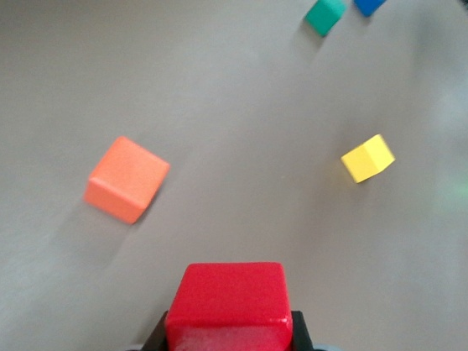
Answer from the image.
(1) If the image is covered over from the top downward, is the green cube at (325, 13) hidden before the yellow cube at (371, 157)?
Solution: yes
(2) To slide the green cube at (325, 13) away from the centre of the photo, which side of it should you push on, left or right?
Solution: left
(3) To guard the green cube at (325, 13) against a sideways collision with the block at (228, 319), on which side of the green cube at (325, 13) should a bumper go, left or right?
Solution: left
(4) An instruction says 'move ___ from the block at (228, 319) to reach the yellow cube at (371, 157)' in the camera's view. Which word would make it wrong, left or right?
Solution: left
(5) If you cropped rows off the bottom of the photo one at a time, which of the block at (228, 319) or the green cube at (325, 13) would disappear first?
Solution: the block
